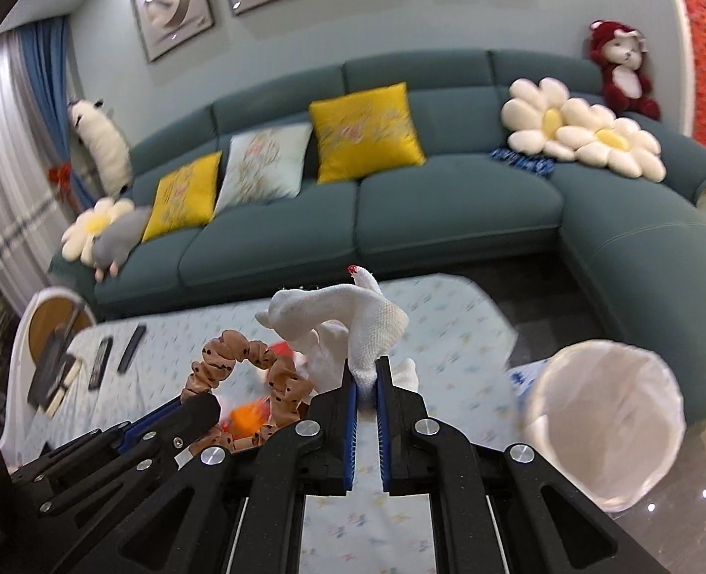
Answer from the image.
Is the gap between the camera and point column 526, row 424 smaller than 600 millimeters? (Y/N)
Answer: Y
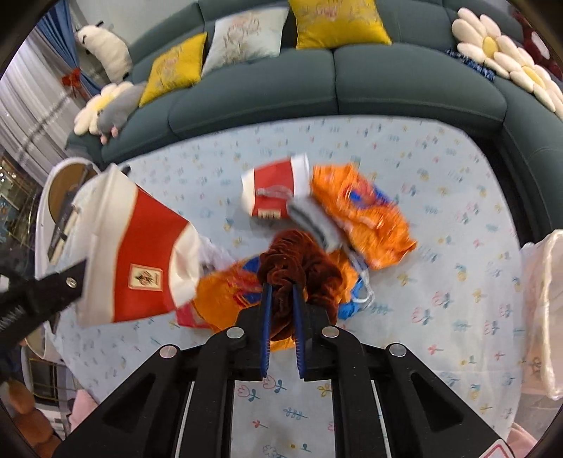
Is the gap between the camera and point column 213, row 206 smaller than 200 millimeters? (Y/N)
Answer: N
